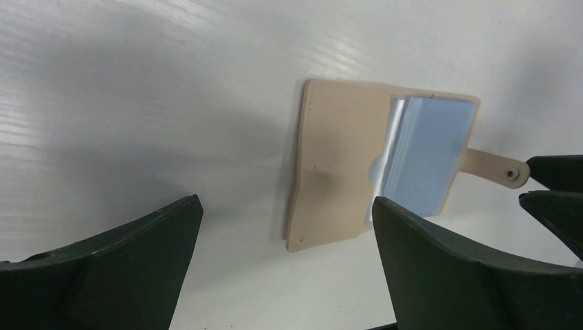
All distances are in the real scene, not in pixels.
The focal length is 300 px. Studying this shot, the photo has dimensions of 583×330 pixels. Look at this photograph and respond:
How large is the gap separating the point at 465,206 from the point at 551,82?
5.63 inches

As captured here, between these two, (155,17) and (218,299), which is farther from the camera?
(218,299)

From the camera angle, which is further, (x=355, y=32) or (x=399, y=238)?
(x=355, y=32)

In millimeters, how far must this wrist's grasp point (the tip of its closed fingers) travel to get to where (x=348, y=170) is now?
60

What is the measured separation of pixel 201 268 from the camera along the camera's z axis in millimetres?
170

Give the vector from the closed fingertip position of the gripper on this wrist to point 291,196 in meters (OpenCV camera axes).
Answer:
(0.002, 0.001, 0.032)

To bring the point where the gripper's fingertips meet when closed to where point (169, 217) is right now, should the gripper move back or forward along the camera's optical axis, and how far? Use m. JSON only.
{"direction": "back", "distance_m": 0.034}

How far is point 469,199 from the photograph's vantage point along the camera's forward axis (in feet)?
0.954

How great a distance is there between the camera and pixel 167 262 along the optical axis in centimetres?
11.4

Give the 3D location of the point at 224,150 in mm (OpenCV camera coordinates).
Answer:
(-36, -9, 150)

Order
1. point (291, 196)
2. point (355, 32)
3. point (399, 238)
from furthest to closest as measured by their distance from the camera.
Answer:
point (291, 196), point (355, 32), point (399, 238)

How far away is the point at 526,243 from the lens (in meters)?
0.422

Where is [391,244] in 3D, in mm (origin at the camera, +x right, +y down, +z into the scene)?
(38, 30, 118)

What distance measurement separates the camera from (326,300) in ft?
0.790

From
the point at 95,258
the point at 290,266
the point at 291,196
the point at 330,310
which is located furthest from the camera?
the point at 330,310

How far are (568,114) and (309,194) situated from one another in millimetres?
335

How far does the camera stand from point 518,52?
0.237 metres

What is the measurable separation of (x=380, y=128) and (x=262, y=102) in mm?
85

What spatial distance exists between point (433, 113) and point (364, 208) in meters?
0.084

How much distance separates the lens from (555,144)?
341mm

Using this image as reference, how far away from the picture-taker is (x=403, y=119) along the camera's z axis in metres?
0.202

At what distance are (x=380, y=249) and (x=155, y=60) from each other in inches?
4.95

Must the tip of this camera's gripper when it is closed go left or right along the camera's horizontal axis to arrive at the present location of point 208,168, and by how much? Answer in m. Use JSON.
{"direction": "left", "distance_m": 0.039}

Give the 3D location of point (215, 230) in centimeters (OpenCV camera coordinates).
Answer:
(-4.4, 3.4, 16.5)

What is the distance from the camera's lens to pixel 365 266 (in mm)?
248

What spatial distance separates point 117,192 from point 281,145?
0.082 m

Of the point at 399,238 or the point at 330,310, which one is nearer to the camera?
the point at 399,238
